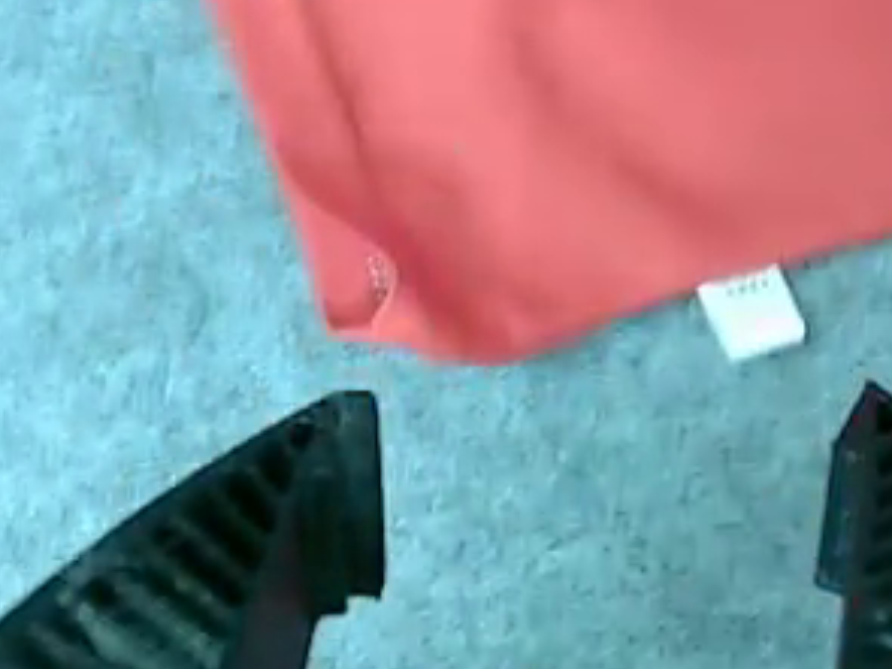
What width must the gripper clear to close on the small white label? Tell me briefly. About 17 mm across.
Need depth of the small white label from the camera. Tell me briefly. Roughly 257 mm.
